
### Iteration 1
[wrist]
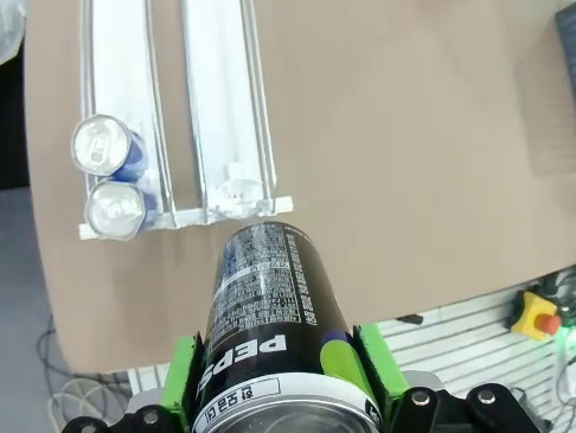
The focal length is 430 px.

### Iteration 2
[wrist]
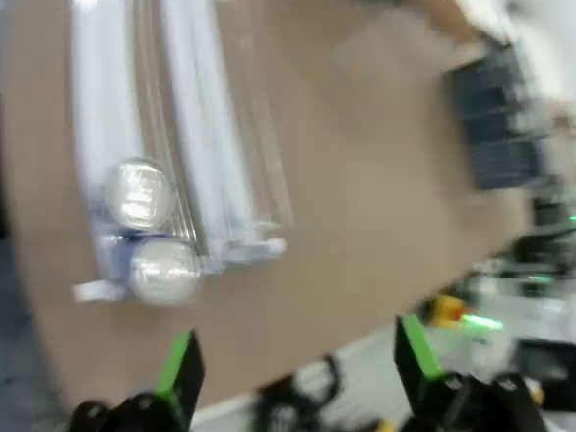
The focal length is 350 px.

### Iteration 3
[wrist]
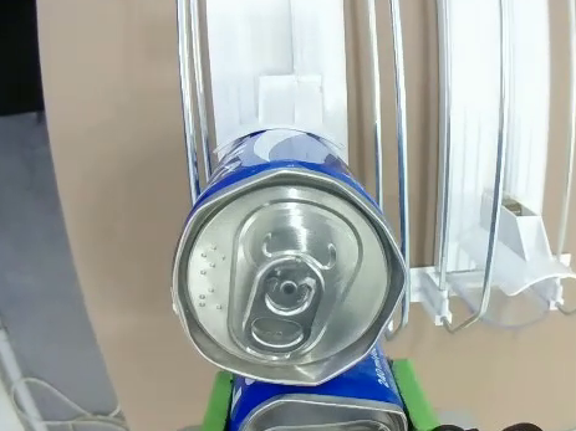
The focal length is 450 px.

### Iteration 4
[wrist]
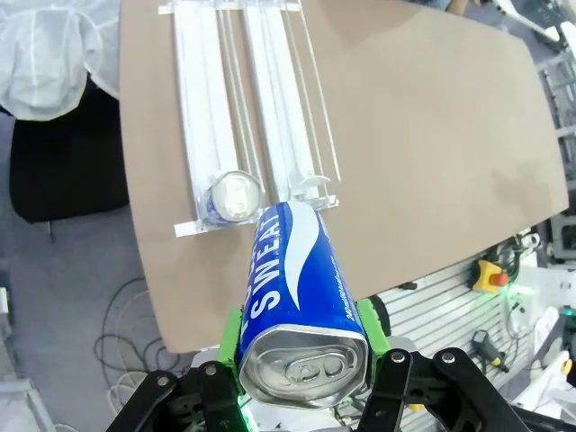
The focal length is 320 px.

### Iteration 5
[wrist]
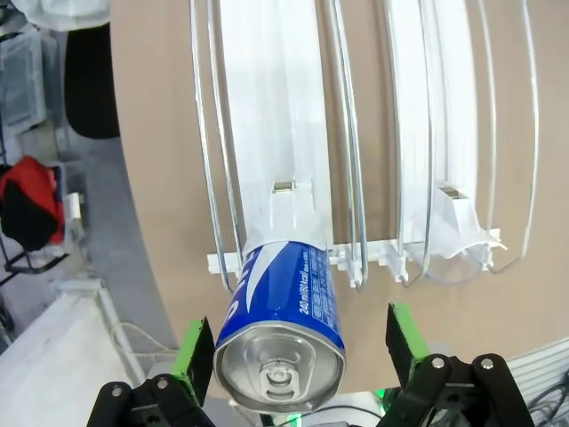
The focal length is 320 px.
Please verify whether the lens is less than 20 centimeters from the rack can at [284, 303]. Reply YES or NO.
YES.
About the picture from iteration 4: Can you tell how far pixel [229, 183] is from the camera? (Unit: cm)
31.4 centimeters.
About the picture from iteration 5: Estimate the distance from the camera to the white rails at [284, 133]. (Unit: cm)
21.3 centimeters.
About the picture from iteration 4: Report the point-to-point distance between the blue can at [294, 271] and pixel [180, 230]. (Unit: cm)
33.1 centimeters.
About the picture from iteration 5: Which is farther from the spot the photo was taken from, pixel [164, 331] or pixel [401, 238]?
Pixel [164, 331].
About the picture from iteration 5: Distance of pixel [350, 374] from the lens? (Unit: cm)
29.9 centimeters.
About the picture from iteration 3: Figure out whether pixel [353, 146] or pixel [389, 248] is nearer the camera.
Pixel [389, 248].
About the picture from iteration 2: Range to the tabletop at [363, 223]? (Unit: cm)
53.4 centimeters.
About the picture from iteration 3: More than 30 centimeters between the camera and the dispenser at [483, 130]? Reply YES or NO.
NO.
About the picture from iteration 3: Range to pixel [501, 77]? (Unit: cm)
21.2 centimeters.
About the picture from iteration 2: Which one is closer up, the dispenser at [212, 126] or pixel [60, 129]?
Pixel [60, 129].
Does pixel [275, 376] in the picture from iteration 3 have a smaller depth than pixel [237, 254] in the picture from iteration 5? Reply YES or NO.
YES.
